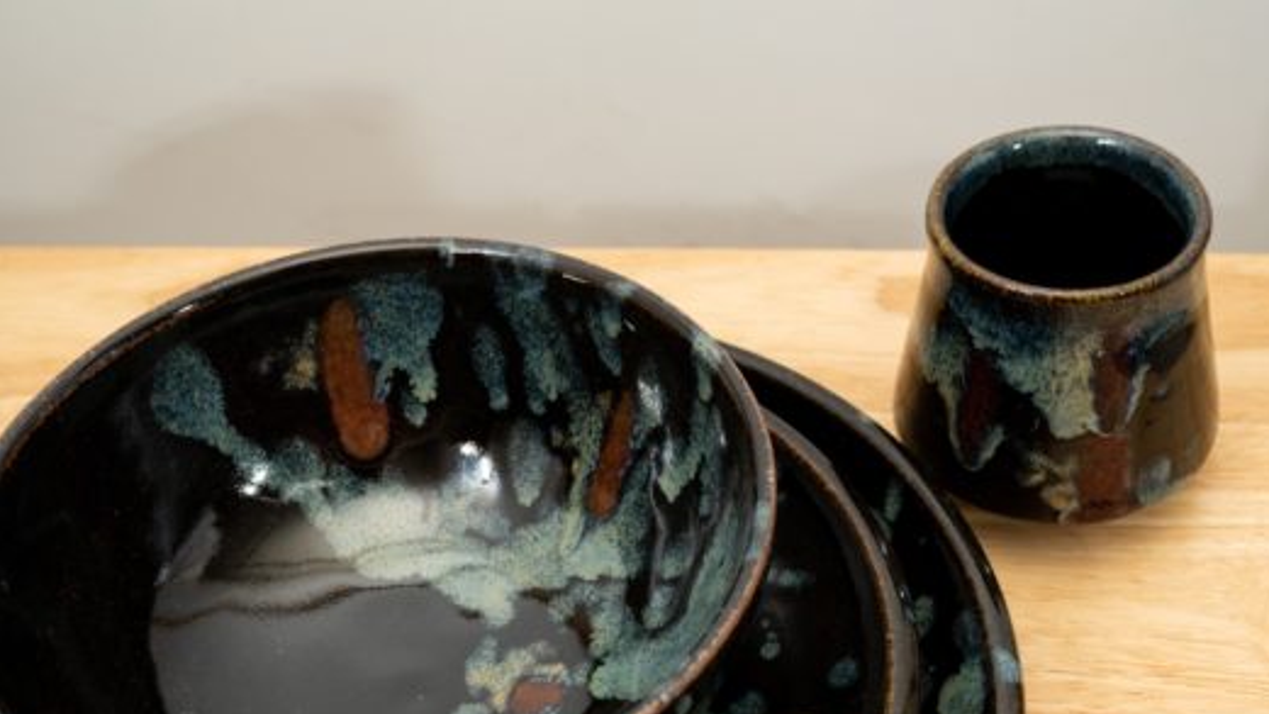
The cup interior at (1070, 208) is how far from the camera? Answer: about 69.0 cm
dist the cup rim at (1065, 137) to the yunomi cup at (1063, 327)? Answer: about 6.6 cm
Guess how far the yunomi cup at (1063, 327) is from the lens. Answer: about 63.7 cm
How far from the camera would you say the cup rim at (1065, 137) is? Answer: about 67.7 cm
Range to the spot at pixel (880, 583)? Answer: about 62.9 cm
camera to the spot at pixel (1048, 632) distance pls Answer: about 68.1 cm
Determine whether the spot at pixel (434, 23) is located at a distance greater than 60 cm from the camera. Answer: yes
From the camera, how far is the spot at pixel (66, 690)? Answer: about 61.6 cm
